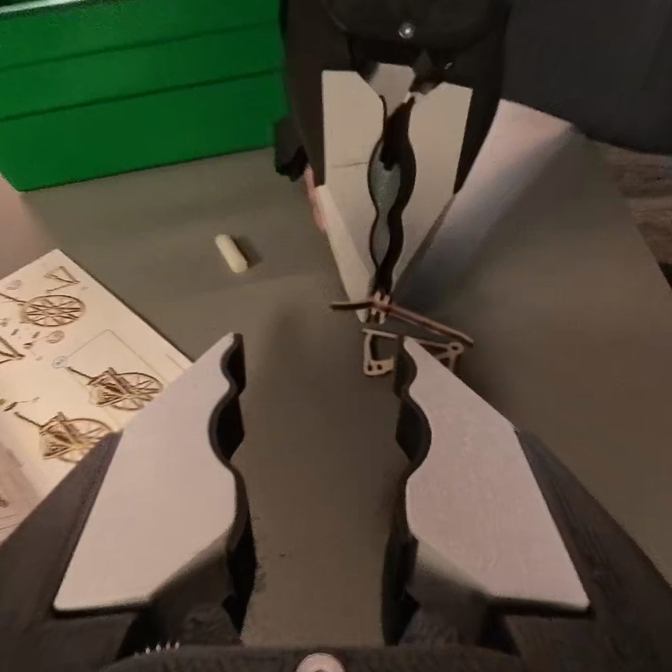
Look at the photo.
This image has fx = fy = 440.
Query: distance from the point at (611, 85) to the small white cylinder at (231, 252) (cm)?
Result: 24.3 cm.
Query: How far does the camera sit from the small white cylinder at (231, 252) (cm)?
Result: 26.1 cm.
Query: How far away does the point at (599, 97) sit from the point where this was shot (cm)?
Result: 28.5 cm.
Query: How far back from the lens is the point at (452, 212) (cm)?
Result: 28.3 cm.
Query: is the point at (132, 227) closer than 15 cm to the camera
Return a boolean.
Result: False
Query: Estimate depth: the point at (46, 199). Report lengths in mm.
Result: 321 mm.
